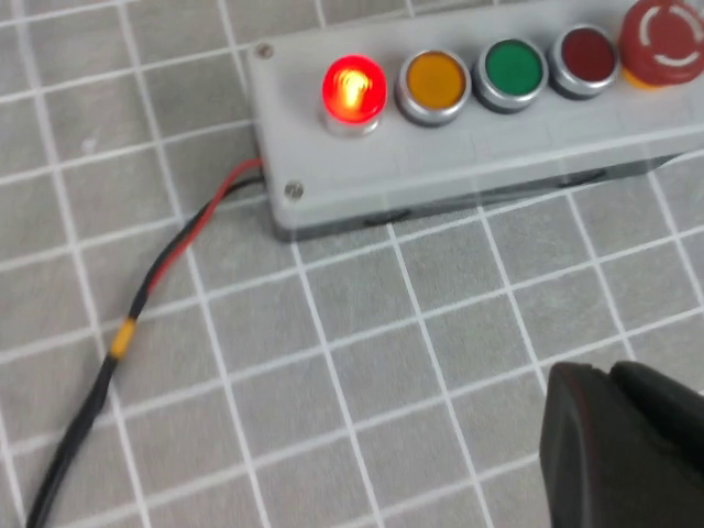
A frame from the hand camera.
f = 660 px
closer to camera (the point at x=194, y=189 vs the point at x=433, y=193): The point at x=433, y=193.
closer to camera (the point at x=341, y=135 vs the point at x=329, y=255): The point at x=341, y=135.
the point at x=433, y=193 to the point at x=341, y=135 dist: 4 centimetres.
the point at x=628, y=103 depth from viewpoint: 28 centimetres.
camera depth of the point at x=173, y=286: 31 centimetres.
estimated depth of the point at x=116, y=400: 30 centimetres.
range the point at x=628, y=103 to the point at x=194, y=189: 20 centimetres.
